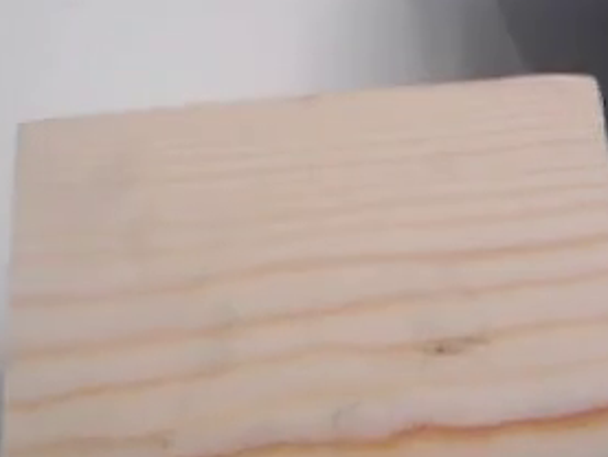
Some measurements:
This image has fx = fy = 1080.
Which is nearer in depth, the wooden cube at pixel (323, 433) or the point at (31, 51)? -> the wooden cube at pixel (323, 433)
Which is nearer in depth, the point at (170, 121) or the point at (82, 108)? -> the point at (170, 121)
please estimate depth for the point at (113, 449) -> 13.2 cm
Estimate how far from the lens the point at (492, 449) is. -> 12.9 cm
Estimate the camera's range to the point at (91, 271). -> 14.1 cm
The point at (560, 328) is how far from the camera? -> 13.4 cm
